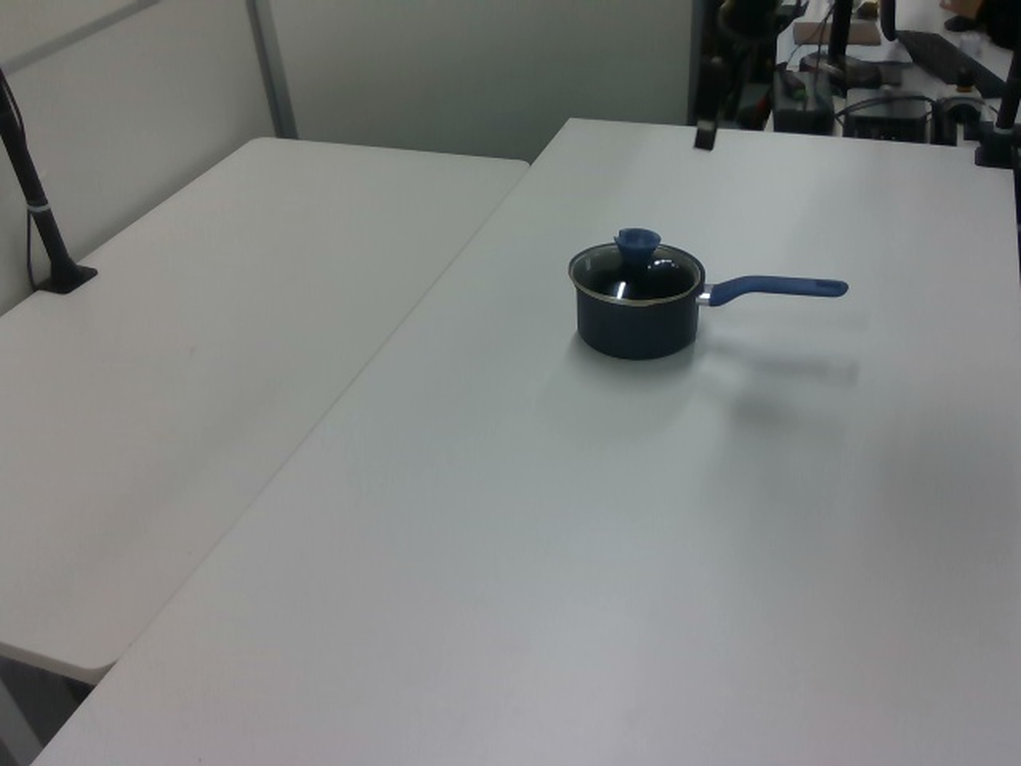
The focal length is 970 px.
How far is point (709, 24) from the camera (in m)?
1.010
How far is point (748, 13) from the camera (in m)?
0.985
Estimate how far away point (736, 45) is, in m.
1.005
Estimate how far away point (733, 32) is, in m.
0.998
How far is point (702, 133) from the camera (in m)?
1.052
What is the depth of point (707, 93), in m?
1.009
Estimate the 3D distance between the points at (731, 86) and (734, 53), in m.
0.034
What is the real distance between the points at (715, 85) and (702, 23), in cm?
7.3
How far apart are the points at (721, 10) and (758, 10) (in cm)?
3.6
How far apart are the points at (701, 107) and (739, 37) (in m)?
0.078
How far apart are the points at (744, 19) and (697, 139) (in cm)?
13.0
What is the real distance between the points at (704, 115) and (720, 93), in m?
0.028
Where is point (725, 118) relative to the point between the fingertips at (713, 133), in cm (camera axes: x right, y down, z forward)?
1.9, -2.5, 3.1
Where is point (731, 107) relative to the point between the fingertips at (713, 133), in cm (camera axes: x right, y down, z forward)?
2.4, -3.5, 2.0
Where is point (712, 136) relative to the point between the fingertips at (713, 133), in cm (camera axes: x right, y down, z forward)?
-1.2, 1.6, -4.9
